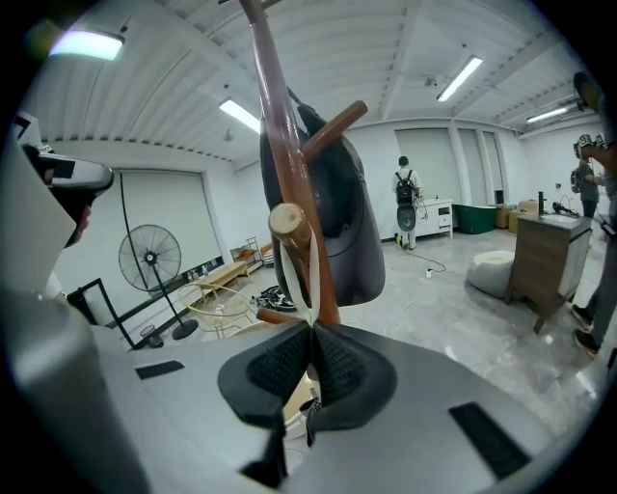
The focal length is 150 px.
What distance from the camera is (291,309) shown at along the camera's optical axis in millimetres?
1840

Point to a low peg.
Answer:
(287, 221)

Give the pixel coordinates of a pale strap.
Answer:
[313, 274]

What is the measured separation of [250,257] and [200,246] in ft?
5.349

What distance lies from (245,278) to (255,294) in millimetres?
1226

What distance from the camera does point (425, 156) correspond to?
124.30 inches

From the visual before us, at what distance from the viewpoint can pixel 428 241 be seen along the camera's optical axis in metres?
3.117

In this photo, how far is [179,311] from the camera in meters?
2.135

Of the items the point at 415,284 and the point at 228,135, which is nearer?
the point at 415,284

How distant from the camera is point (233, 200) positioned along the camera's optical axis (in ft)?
13.837

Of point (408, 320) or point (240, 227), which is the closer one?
point (408, 320)

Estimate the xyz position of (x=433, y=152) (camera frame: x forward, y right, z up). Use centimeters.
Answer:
(305.7, 353.9, 280.2)

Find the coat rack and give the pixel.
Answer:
(278, 126)

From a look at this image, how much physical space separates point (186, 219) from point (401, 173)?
507.3 cm

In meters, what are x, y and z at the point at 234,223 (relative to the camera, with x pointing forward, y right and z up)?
(4.233, -2.377, 0.813)

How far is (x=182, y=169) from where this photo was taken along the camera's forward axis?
2640 mm

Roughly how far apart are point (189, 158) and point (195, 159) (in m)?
0.176

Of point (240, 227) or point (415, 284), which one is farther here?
point (240, 227)

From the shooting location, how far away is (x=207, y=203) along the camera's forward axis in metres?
3.570

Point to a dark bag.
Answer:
[349,233]

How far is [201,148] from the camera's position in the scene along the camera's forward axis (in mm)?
2701
